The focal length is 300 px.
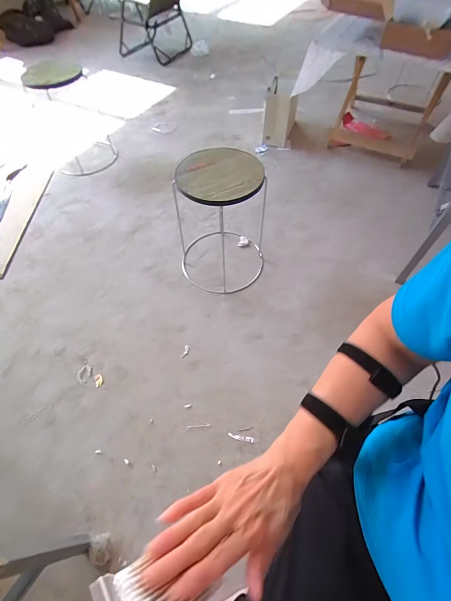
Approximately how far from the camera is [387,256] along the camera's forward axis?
117.4cm

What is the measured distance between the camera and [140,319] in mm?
1123

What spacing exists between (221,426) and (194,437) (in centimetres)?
8.5

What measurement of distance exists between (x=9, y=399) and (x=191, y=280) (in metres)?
0.705

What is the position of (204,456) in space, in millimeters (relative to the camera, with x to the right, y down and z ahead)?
(-60, 451, 863)

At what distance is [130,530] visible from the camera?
0.729 m

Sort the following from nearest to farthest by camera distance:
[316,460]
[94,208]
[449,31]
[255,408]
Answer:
[316,460] < [255,408] < [449,31] < [94,208]

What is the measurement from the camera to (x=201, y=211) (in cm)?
142.0

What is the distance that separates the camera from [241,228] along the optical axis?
4.272 feet

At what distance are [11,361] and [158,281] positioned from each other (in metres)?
0.576

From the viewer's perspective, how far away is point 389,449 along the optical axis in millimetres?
354

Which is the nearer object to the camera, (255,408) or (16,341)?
(255,408)

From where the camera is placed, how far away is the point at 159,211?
1.448 metres

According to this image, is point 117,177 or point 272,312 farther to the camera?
point 117,177

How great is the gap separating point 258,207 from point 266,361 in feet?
2.196

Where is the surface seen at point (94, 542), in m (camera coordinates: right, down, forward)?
(-0.325, 0.600, 0.742)

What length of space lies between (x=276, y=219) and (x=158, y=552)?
121.1 cm

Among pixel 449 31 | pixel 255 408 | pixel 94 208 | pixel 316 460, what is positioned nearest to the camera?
pixel 316 460

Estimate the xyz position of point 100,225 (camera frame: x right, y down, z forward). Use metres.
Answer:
(-0.600, -0.358, 1.434)

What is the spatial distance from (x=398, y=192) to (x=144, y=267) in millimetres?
1200

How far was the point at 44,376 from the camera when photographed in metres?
0.984

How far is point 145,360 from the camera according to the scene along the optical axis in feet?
3.333

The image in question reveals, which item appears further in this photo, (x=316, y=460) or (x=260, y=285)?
(x=260, y=285)
